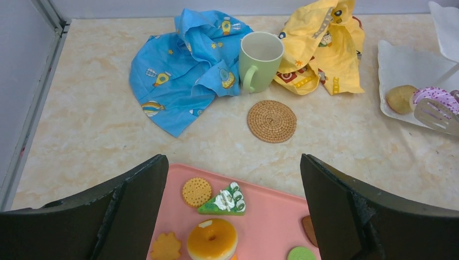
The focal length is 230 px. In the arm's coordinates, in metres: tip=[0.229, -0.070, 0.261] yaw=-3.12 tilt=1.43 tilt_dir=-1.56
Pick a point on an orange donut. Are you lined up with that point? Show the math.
Orange donut: pixel (212, 238)
Spot straight below the gripper: (223, 223)
Offset right in the picture: about -0.013 m
Offset up in the picture: about -0.020 m
Picture right, in the arm's axes = (cos(yaw), sin(yaw)) = (cos(-3.12), sin(-3.12)) = (-1.000, -0.022)
Picture up, in the arm's axes = (-sin(yaw), cos(yaw)) = (0.022, -1.000)
Move = offset right * picture right + offset up * picture up = -0.013 * (-1.000, -0.022) + (-0.020) * (0.022, -1.000) = (0.013, 0.020) m
Goal = tip + move = (0.229, -0.070) + (0.013, 0.020) = (0.242, -0.050) m
Distance to move = sqrt(0.013^2 + 0.020^2) = 0.024 m
Lined up (within 0.02 m)? 0.024 >= 0.02, so no
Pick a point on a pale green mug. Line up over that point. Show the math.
Pale green mug: pixel (262, 45)
Spot straight below the gripper: (223, 223)
Offset right in the picture: about 0.066 m
Offset up in the picture: about 0.324 m
Picture right, in the arm's axes = (cos(yaw), sin(yaw)) = (cos(-3.12), sin(-3.12)) = (-1.000, -0.022)
Picture up, in the arm's axes = (-sin(yaw), cos(yaw)) = (0.022, -1.000)
Move = offset right * picture right + offset up * picture up = 0.066 * (-1.000, -0.022) + 0.324 * (0.022, -1.000) = (-0.059, -0.325) m
Goal = tip + move = (0.229, -0.070) + (-0.059, -0.325) = (0.170, -0.395) m
Distance to move = sqrt((-0.059)^2 + (-0.325)^2) = 0.330 m
Lined up already (within 0.02 m)? 0.330 >= 0.02, so no
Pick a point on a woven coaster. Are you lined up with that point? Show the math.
Woven coaster: pixel (271, 117)
Spot straight below the gripper: (223, 223)
Offset right in the picture: about 0.092 m
Offset up in the picture: about 0.207 m
Picture right, in the arm's axes = (cos(yaw), sin(yaw)) = (cos(-3.12), sin(-3.12)) = (-1.000, -0.022)
Picture up, in the arm's axes = (-sin(yaw), cos(yaw)) = (0.022, -1.000)
Move = offset right * picture right + offset up * picture up = 0.092 * (-1.000, -0.022) + 0.207 * (0.022, -1.000) = (-0.087, -0.209) m
Goal = tip + move = (0.229, -0.070) + (-0.087, -0.209) = (0.142, -0.279) m
Distance to move = sqrt((-0.087)^2 + (-0.209)^2) = 0.226 m
Lined up (within 0.02 m)? 0.226 >= 0.02, so no
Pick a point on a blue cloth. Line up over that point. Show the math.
Blue cloth: pixel (184, 67)
Spot straight below the gripper: (223, 223)
Offset right in the picture: about -0.092 m
Offset up in the picture: about 0.315 m
Picture right, in the arm's axes = (cos(yaw), sin(yaw)) = (cos(-3.12), sin(-3.12)) = (-1.000, -0.022)
Picture up, in the arm's axes = (-sin(yaw), cos(yaw)) = (0.022, -1.000)
Move = offset right * picture right + offset up * picture up = -0.092 * (-1.000, -0.022) + 0.315 * (0.022, -1.000) = (0.099, -0.313) m
Goal = tip + move = (0.229, -0.070) + (0.099, -0.313) = (0.328, -0.383) m
Distance to move = sqrt(0.099^2 + (-0.313)^2) = 0.328 m
Lined up already (within 0.02 m)? 0.328 >= 0.02, so no
